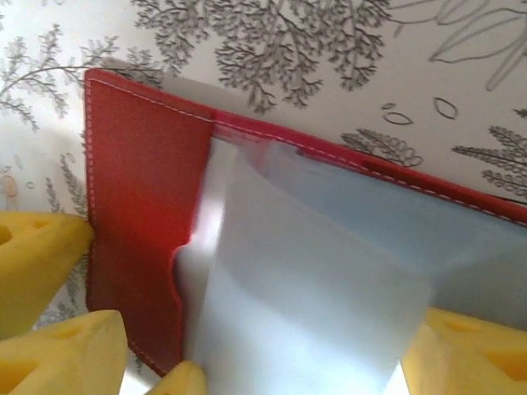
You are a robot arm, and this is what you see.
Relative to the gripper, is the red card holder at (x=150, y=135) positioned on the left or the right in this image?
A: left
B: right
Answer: A: left
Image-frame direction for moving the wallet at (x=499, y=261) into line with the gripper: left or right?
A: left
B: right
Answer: A: left
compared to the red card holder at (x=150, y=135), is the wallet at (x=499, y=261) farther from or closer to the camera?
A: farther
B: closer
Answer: B: closer
